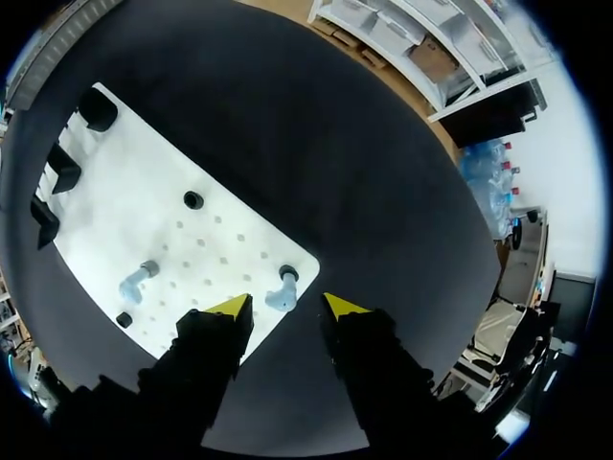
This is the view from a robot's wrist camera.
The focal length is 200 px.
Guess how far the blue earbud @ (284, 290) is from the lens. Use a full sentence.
Along the camera's viewing axis, the blue earbud @ (284, 290) is 10.9 cm out.

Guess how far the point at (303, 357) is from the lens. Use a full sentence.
Along the camera's viewing axis, the point at (303, 357) is 14.9 cm out.

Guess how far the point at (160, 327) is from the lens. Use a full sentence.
Along the camera's viewing axis, the point at (160, 327) is 11.9 cm out.

